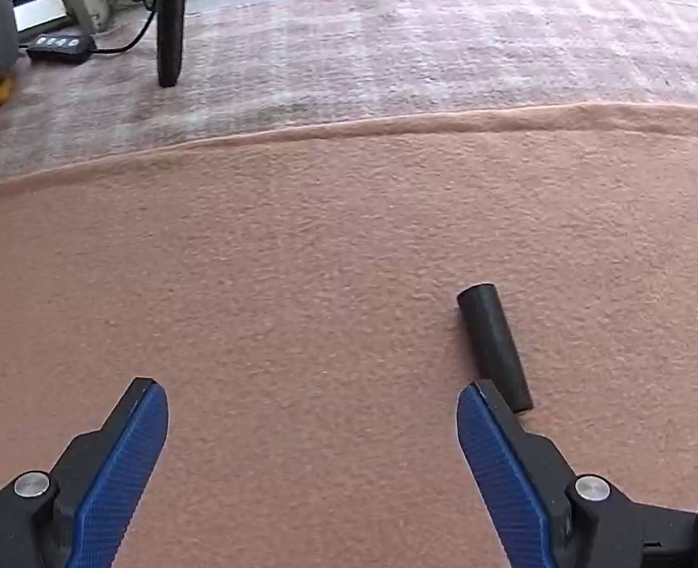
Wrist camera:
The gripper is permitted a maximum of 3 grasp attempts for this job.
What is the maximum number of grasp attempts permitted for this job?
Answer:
The maximum permitted for this job is 3 grasp attempts.
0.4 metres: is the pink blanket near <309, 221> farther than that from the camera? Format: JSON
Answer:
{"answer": false}
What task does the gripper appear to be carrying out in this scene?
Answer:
The gripper appears to be approaching a dark cylindrical object lying on the fabric, possibly in order to pick it up.
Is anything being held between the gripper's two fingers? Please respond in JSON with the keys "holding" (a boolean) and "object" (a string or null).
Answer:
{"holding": false, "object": null}
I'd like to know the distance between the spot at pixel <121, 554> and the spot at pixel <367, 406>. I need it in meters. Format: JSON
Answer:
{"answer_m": 0.116}
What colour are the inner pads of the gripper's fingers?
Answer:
The inner pads of the gripper's fingers are blue.
